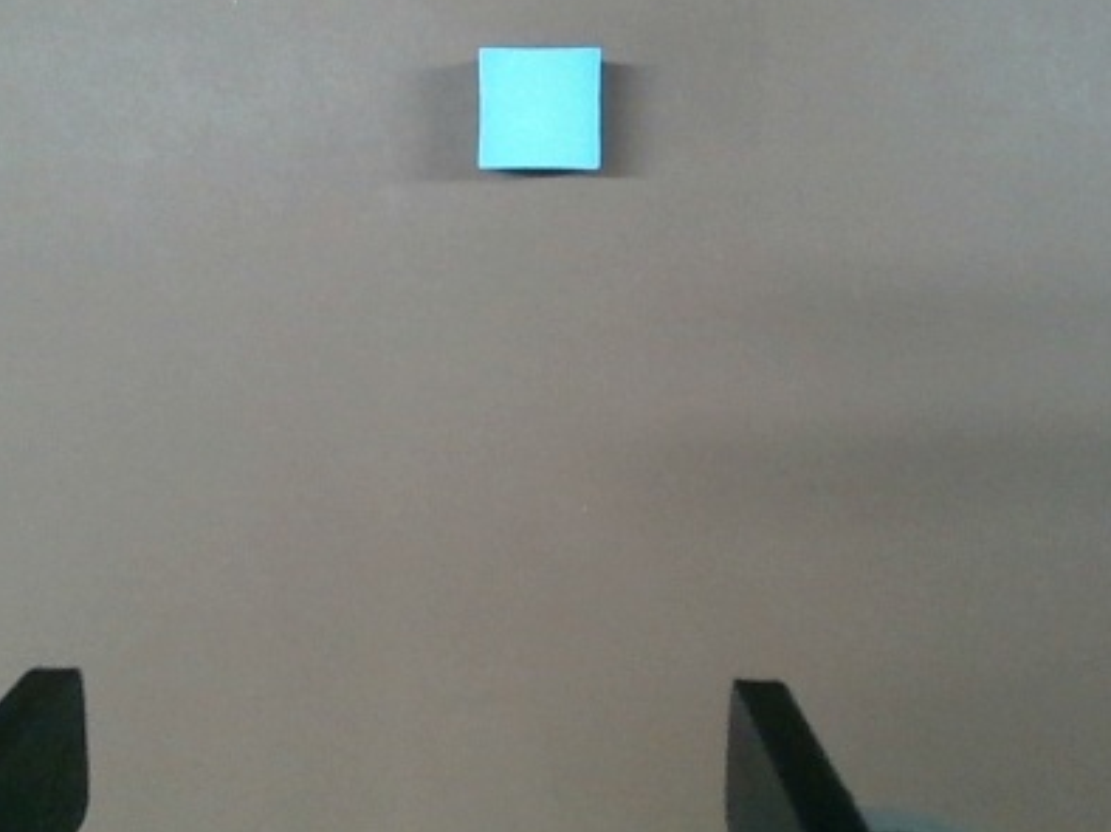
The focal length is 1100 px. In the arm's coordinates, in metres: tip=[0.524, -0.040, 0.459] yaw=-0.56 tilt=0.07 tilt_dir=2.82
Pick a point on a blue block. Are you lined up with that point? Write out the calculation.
Blue block: at (537, 111)
Spot straight below the gripper: (512, 352)
Offset right in the picture: about 0.017 m
Offset up in the picture: about 0.130 m
Picture right, in the arm's axes = (cos(yaw), sin(yaw)) = (cos(-0.56), sin(-0.56)) = (0.847, -0.531)
Picture up, in the arm's axes = (-sin(yaw), cos(yaw)) = (0.531, 0.847)
Move = offset right * picture right + offset up * picture up = 0.017 * (0.847, -0.531) + 0.130 * (0.531, 0.847) = (0.083, 0.101) m
Goal = tip + move = (0.524, -0.040) + (0.083, 0.101) = (0.607, 0.061) m
Length of the move = sqrt(0.083^2 + 0.101^2) = 0.131 m
Lined up (within 0.02 m)? 0.131 >= 0.02, so no
